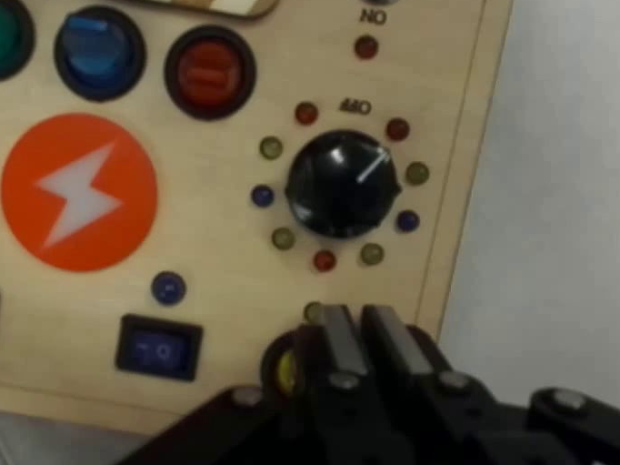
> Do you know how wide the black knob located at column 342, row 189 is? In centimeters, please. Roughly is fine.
Around 3 cm, I'd say.
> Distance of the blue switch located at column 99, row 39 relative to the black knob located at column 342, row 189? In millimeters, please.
Just about 66 mm.
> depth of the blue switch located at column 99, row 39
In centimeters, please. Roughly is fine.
About 15 cm from the camera.
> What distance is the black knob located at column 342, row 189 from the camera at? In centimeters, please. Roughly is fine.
The depth is 16 cm.
